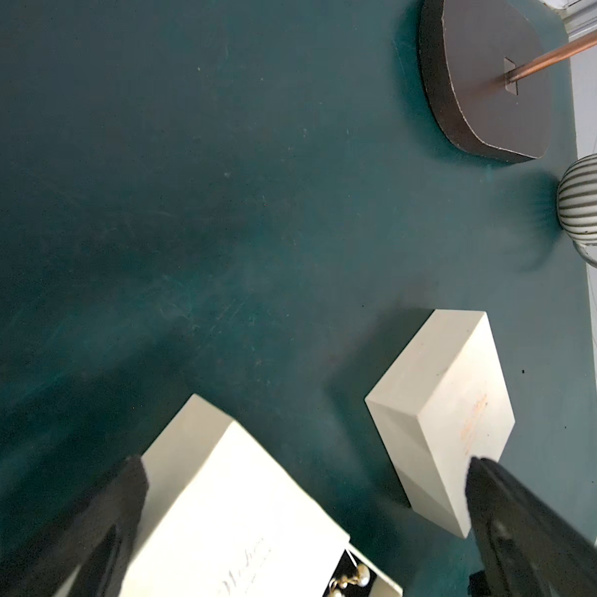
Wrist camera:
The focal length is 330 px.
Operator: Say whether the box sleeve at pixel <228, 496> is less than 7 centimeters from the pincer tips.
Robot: yep
